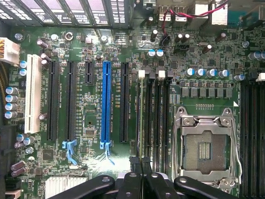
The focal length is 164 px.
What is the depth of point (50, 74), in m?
0.182
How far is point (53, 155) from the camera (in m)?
0.189
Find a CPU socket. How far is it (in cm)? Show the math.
Location: (204, 144)
Edge pixels: (171, 148), (237, 150)
Size in the image = √((237 - 171)² + (150 - 148)²) = 66 px
True size ≈ 7.8 cm
Distance = focal length × true size / size in the image = 164 × 7.8 / 66 = 19.4 cm
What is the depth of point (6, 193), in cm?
18.0
